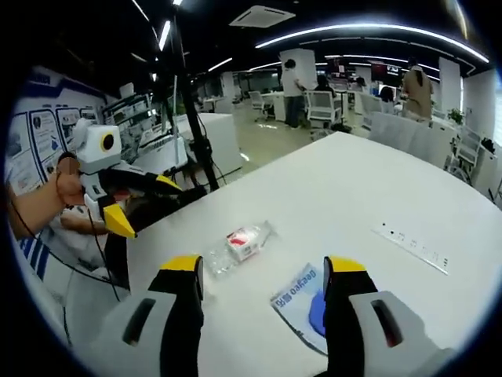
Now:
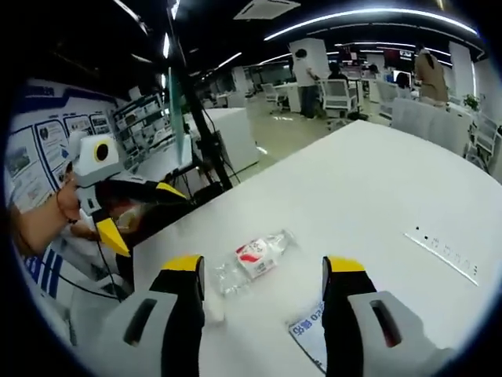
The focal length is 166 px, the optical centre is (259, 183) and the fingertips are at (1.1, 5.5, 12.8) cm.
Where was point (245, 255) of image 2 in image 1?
[234, 239]
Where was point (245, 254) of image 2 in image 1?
[234, 239]
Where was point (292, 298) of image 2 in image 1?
[274, 276]
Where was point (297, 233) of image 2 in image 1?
[277, 224]
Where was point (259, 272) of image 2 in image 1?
[246, 254]
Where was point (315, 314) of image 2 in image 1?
[294, 288]
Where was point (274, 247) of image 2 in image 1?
[258, 234]
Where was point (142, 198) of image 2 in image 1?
[141, 188]
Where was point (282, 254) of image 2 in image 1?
[265, 241]
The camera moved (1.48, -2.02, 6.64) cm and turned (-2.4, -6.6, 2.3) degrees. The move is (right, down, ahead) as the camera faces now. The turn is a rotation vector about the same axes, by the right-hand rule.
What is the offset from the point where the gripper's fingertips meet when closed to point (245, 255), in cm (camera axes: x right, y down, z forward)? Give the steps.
In image 1: (234, 239)
Lens distortion: too large to triangulate
Depth by eye ≈ 25.0 cm
Right of the camera ≈ -2.4 cm
Down from the camera ≈ 11.7 cm
Offset = (right, down, depth) - fingertips = (-2.4, 11.7, 25.0) - (1.1, 5.5, 12.8) = (-3.5, 6.2, 12.2) cm
Between the fingers? no
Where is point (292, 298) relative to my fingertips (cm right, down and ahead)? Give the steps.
In image 1: (274, 276)
Lens distortion: too large to triangulate
Depth by eye ≈ 21.9 cm
Right of the camera ≈ 5.4 cm
Down from the camera ≈ 18.7 cm
Offset = (right, down, depth) - fingertips = (5.4, 18.7, 21.9) - (1.1, 5.5, 12.8) = (4.3, 13.2, 9.1) cm
Between the fingers? no
